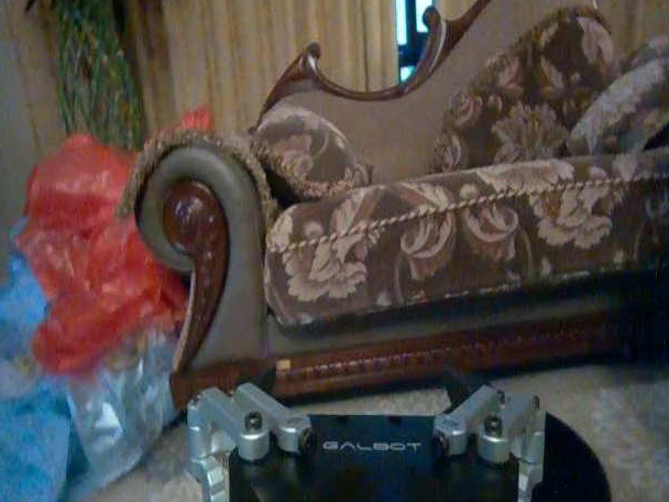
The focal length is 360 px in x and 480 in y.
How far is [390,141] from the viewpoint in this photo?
1645 millimetres

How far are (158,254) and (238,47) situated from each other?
162.2cm

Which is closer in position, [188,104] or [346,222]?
[346,222]

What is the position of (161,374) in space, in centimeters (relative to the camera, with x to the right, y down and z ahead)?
(-47.9, 25.7, 99.8)

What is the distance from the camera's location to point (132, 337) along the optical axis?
3.223 ft

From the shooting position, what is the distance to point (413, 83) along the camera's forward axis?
1748mm

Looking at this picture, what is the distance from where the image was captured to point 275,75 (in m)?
2.253

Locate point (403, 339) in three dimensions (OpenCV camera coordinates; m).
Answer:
(0.188, 0.181, 0.971)

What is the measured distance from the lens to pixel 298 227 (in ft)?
2.868

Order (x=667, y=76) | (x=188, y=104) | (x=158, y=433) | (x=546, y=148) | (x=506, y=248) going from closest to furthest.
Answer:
(x=506, y=248), (x=158, y=433), (x=667, y=76), (x=546, y=148), (x=188, y=104)

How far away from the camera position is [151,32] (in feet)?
7.179

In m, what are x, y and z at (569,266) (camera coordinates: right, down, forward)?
(0.564, 0.029, 0.843)

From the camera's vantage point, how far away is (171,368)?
1.011 meters

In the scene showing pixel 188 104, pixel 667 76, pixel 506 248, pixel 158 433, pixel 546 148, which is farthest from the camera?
pixel 188 104

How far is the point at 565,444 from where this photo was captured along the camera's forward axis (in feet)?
1.615

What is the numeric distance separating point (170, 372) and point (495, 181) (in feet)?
3.034

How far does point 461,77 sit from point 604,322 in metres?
1.065

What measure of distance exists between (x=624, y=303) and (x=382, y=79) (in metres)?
1.666

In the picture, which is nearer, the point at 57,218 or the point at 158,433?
the point at 158,433

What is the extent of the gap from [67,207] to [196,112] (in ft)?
1.841

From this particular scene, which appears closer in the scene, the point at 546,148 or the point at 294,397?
the point at 294,397

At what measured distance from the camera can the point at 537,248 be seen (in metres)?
0.843

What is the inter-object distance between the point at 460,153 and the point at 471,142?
0.054 m
